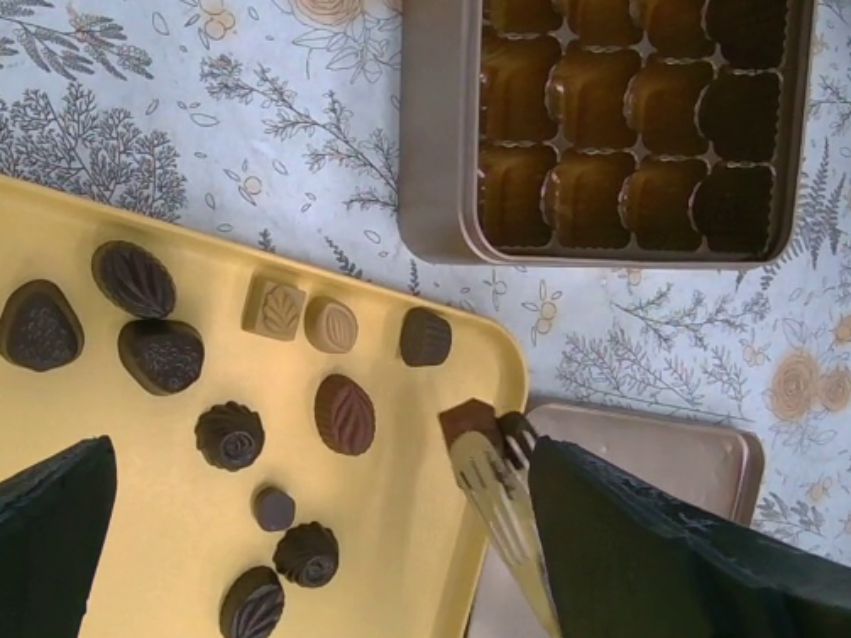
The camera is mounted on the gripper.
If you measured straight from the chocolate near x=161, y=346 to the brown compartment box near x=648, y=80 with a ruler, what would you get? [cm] 24.0
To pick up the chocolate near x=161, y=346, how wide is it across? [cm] 3.2
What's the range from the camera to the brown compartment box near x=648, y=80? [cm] 31.9
